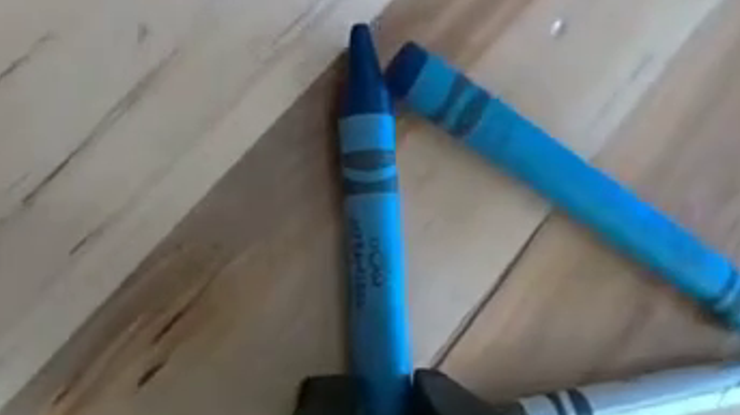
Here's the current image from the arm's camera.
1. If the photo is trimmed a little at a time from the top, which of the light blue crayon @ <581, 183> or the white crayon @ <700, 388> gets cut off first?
the light blue crayon
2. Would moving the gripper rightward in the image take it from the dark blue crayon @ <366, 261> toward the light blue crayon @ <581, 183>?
yes
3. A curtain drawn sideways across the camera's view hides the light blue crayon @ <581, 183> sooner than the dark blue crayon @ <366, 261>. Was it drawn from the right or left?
right
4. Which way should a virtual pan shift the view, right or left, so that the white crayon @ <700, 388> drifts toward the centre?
right
